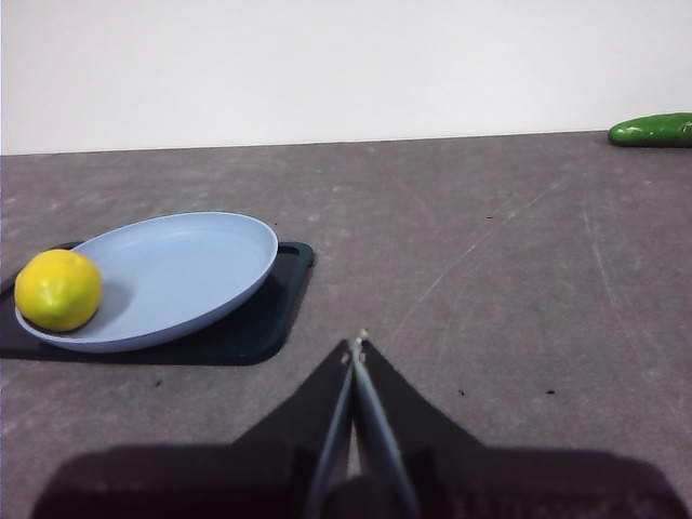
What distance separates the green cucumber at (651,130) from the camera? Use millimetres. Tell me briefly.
About 648 mm from the camera.

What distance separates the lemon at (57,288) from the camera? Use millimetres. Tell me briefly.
About 338 mm from the camera.

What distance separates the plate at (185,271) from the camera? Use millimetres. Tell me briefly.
About 426 mm from the camera.

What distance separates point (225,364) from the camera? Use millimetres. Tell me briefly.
About 336 mm from the camera.

